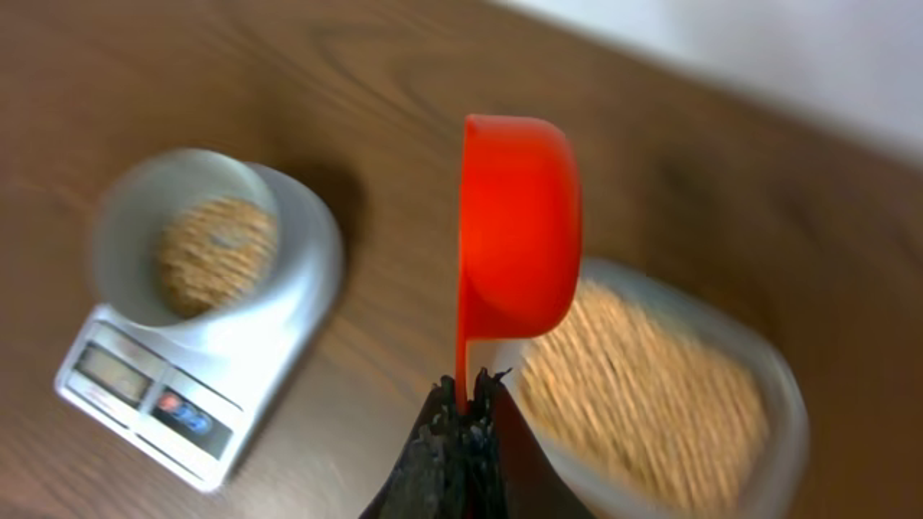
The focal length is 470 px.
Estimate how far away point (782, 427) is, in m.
0.26
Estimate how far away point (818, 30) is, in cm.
31.7
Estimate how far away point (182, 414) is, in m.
0.33
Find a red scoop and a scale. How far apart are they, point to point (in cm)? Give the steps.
Red scoop: at (521, 182), depth: about 9.7 cm
Scale: at (175, 384), depth: about 33.8 cm
Gap across the image: about 24.3 cm
Depth gap = 33.8 - 9.7 = 24.1 cm
Distance = sqrt(gap across the image^2 + depth gap^2) = sqrt(24.3^2 + 24.1^2) = 34.2 cm
